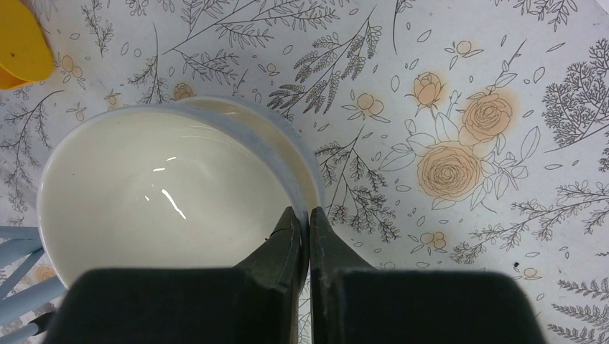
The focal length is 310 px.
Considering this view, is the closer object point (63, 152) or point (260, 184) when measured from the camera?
point (63, 152)

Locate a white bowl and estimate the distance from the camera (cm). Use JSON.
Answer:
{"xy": [165, 193], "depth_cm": 17.0}

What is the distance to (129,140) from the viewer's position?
0.141 meters

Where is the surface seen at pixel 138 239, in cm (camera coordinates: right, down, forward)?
(-9.0, 3.4, 16.4)

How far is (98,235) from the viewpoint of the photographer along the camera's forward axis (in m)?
0.151

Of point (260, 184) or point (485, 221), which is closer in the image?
point (260, 184)

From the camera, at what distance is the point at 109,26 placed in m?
0.230

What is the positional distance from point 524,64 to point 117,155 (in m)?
0.221

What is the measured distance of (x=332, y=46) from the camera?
0.197 metres

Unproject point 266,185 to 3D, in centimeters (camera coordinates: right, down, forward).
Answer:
(-2.2, 0.5, 16.3)

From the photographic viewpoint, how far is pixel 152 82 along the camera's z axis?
23.6 cm

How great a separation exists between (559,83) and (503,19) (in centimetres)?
4.9

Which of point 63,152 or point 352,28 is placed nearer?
point 63,152

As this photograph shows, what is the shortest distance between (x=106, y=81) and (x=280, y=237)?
0.230 metres

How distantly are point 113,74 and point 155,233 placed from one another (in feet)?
0.496

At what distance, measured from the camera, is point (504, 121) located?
18.6cm

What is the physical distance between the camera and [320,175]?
0.227 m

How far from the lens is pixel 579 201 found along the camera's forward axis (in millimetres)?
191
